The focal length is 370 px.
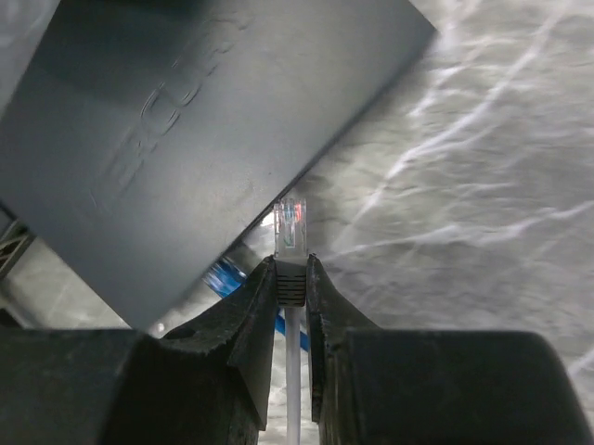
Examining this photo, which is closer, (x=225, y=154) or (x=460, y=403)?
(x=460, y=403)

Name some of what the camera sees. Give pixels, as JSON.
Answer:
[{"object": "clear plug", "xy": [290, 233]}]

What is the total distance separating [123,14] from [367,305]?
14.1cm

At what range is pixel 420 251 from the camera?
145mm

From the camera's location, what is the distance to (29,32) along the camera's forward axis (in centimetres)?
15.5

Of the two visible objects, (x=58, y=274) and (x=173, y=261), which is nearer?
(x=173, y=261)

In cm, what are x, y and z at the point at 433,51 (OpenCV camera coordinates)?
(4.5, -5.8, 12.5)

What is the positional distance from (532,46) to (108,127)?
149 mm

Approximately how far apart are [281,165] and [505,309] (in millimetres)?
105

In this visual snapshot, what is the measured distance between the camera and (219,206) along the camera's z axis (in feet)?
0.45

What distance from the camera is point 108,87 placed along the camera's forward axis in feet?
0.42

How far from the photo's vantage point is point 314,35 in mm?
114

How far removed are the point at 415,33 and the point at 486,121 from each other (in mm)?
42

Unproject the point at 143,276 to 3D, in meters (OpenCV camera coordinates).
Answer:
(-0.066, 0.023, 0.150)

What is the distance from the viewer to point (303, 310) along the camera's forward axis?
15.1 cm

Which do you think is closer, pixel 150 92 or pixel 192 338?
pixel 192 338

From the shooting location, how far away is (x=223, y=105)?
12.5 centimetres

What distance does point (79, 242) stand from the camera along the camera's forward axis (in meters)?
0.15
